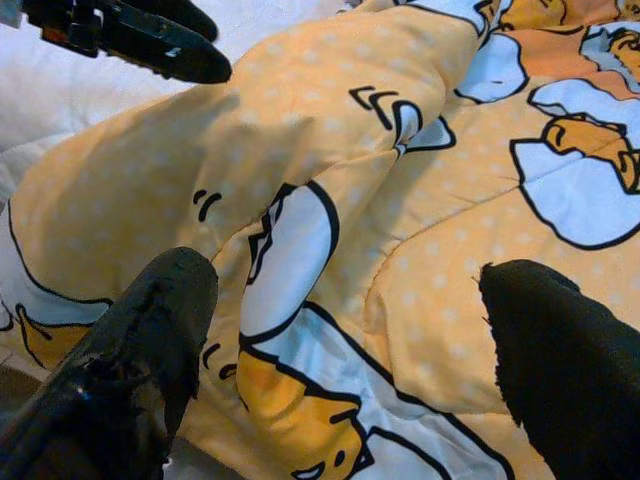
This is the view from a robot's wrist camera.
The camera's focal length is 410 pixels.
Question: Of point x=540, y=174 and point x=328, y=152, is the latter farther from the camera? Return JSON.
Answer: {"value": false}

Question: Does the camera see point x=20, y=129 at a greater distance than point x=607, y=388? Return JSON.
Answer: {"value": true}

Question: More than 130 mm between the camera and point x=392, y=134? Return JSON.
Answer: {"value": true}

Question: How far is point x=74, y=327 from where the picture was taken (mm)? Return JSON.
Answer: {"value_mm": 378}

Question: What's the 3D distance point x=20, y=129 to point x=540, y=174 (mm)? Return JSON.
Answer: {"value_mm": 465}

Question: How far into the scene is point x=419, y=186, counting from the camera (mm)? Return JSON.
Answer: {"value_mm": 326}

